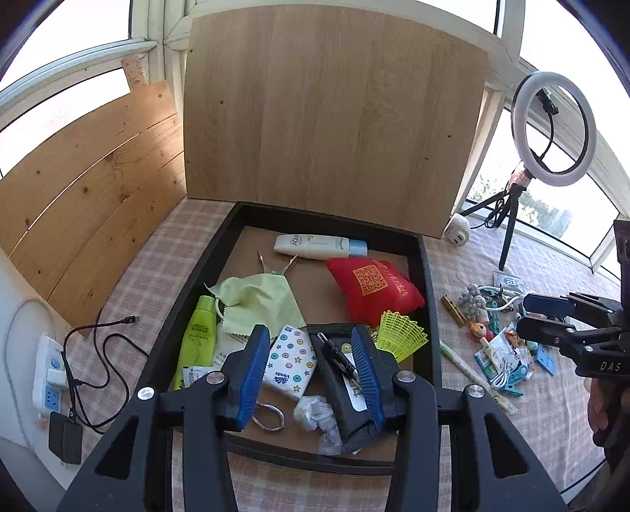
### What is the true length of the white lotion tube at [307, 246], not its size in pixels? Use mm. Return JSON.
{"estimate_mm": 142}

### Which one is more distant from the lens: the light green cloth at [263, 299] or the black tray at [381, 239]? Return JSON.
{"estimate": "black tray"}

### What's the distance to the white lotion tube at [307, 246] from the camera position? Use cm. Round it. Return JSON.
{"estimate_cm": 36}

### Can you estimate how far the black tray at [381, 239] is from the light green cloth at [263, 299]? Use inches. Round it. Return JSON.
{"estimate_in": 9}

